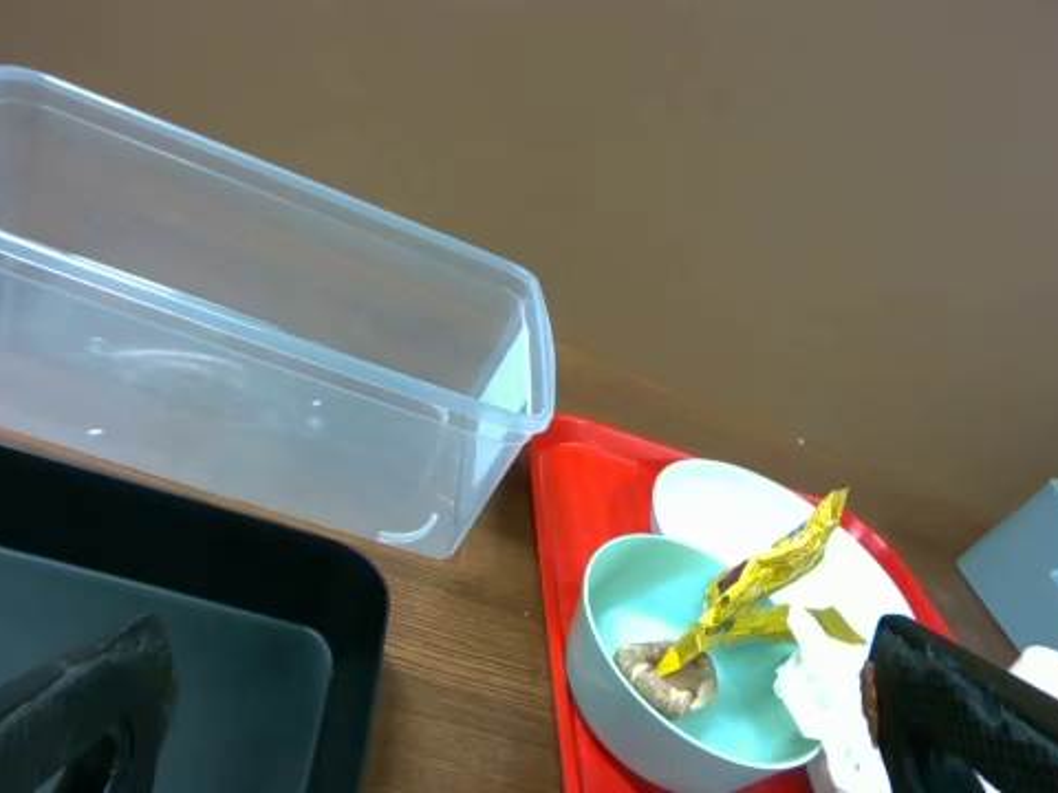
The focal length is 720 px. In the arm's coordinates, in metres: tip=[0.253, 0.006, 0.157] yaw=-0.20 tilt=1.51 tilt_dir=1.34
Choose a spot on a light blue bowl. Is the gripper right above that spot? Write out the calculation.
Light blue bowl: at (748, 741)
Going straight down, the gripper lands: below the image
Error right in the image ≈ 0.171 m
Error up in the image ≈ 0.127 m
Image right, in the arm's axes = (cos(yaw), sin(yaw)) = (cos(-0.20), sin(-0.20)) = (0.980, -0.199)
Image up, in the arm's axes = (-sin(yaw), cos(yaw)) = (0.199, 0.980)
Move = error right × image right + error up × image up = 0.171 × (0.980, -0.199) + 0.127 × (0.199, 0.980) = (0.193, 0.090) m
Target = tip + move = (0.253, 0.006) + (0.193, 0.090) = (0.446, 0.096) m
Distance to move = √(0.193² + 0.090²) = 0.213 m
Lined up (within 0.02 m)? 0.213 ≥ 0.02, so no
